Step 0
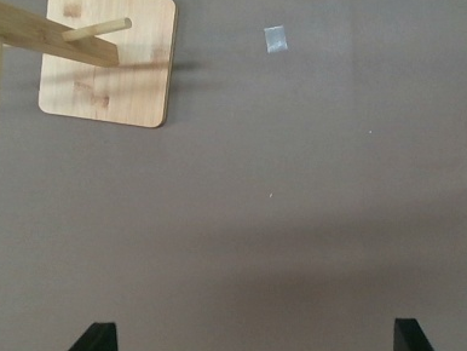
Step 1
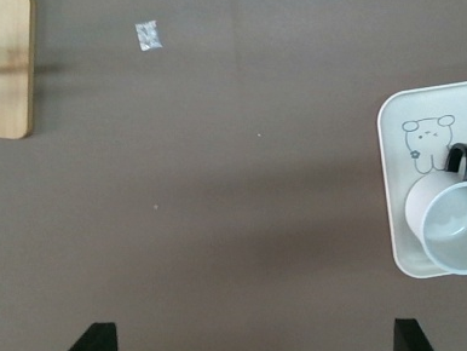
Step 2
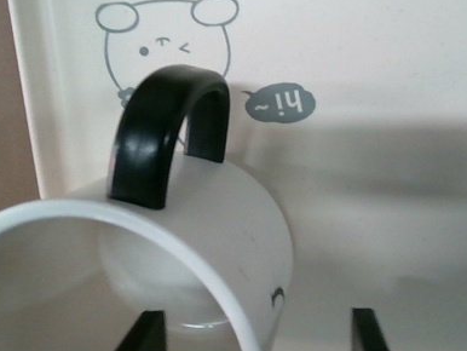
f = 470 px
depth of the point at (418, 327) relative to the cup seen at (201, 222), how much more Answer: 6.3 centimetres
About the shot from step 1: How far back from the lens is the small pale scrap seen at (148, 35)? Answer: 51.7 centimetres
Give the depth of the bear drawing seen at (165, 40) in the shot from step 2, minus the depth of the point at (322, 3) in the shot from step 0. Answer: -35.7 centimetres
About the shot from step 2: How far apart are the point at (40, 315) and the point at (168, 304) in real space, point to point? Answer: 5.9 centimetres
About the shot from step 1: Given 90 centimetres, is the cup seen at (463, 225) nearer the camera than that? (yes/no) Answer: yes
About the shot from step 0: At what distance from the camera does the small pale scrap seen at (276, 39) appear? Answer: 56.2 centimetres
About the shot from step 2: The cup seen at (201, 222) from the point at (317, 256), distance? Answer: 8.2 centimetres
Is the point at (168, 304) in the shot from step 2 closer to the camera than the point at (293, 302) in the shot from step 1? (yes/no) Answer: yes
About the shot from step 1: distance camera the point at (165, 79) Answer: 52.4 centimetres
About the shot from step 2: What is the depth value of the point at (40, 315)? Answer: 16.8 centimetres
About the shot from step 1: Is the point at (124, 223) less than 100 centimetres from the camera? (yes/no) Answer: yes
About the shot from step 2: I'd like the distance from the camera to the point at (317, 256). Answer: 19.7 centimetres
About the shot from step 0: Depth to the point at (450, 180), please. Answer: 54.6 centimetres
